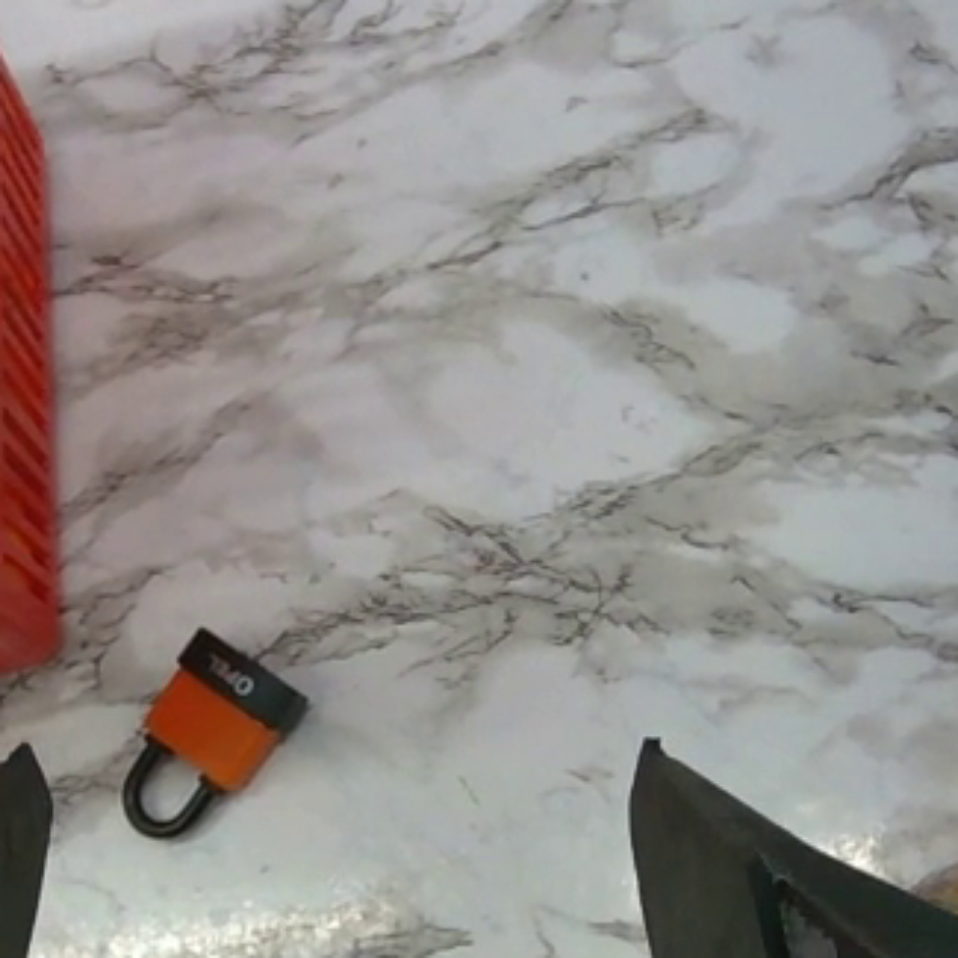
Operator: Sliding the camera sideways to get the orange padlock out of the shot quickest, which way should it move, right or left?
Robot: right
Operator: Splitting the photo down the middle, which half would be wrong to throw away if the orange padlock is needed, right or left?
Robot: left
